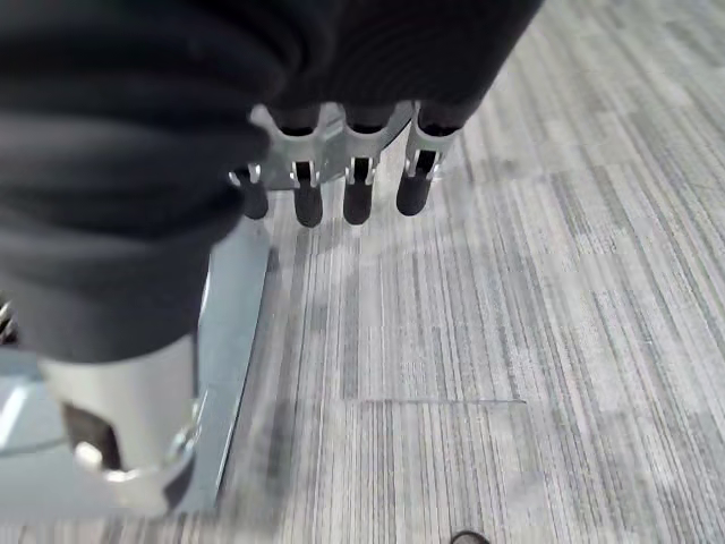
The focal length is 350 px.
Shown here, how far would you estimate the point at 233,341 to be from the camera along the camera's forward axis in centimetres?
56.0

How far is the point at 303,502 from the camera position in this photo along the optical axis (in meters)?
0.49

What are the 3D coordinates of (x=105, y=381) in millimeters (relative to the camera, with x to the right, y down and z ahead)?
(-49, 18, 70)

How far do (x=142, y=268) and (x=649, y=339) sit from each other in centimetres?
61.3

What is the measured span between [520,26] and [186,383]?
0.336 feet

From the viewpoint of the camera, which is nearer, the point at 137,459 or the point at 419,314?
the point at 137,459

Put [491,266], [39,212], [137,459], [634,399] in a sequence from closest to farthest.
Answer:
[39,212] → [137,459] → [634,399] → [491,266]

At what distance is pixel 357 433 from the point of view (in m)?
0.51

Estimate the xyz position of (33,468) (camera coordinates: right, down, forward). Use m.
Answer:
(-0.310, 0.170, 0.340)

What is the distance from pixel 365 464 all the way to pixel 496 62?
0.50 m

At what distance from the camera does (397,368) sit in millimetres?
541

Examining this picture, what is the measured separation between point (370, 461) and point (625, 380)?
35.5cm

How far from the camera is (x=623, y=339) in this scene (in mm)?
491

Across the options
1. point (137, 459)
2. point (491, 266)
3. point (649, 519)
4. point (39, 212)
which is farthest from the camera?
point (491, 266)

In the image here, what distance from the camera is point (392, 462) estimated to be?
0.48 m

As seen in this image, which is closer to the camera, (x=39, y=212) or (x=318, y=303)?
(x=39, y=212)

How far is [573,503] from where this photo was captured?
41.9 cm

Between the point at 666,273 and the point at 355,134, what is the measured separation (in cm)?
59.3

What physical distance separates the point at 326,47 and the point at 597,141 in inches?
30.68

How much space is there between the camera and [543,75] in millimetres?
769

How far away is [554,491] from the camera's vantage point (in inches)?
16.87

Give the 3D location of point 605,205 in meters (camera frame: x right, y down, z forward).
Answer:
(0.414, -0.143, 0.587)

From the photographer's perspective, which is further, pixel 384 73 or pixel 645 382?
pixel 645 382
